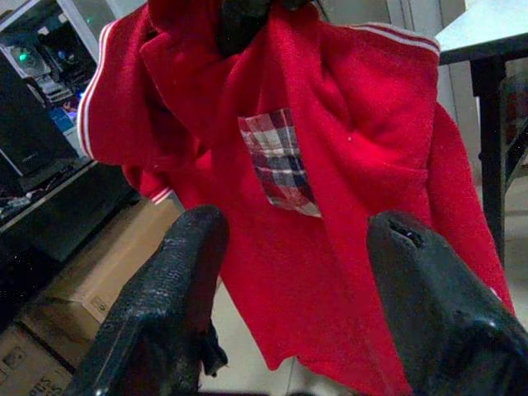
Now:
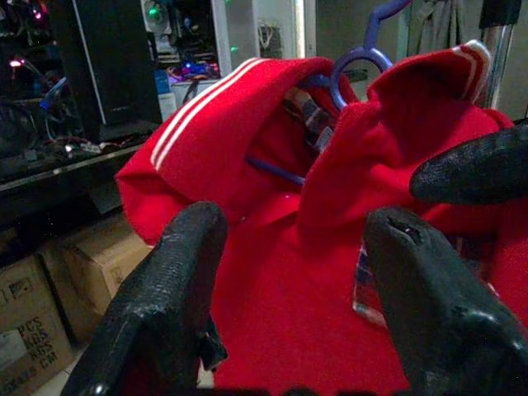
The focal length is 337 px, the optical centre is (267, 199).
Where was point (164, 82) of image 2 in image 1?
[64, 119]
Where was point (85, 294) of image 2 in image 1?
[79, 336]
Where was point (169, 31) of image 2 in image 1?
[48, 70]
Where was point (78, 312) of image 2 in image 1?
[82, 356]
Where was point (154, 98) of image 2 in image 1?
[60, 136]
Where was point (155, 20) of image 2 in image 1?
[29, 64]
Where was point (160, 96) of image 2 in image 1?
[65, 132]
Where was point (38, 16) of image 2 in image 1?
out of view
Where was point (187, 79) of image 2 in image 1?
hidden
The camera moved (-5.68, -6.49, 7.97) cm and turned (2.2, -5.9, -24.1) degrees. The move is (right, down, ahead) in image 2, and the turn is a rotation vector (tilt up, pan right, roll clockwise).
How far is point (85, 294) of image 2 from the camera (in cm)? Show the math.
Same point in image 1: (79, 336)
Lens distortion: small
Without the rotation = (79, 336) rotated by (-2.2, 5.9, 24.1) degrees = (80, 264)
Parallax in y = 264 - 294 = -30 px
Pixels from centre = 264 - 199 = 65 px
Depth = (focal length * move down - pixels from centre * move ahead) / parallax = (337 * (-6.49) - 65 * 7.97) / (-30) = (-2187.13 - 518.05) / (-30) = -2705.18 / (-30) = 90.2 cm
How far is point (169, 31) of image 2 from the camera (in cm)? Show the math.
Same point in image 1: (48, 70)
Lens distortion: small
Without the rotation = (48, 70) rotated by (-2.2, 5.9, 24.1) degrees = (160, 24)
Parallax in x = 160 - 169 = -9 px, too small to triangulate
Estimated depth ~ 110.2 cm
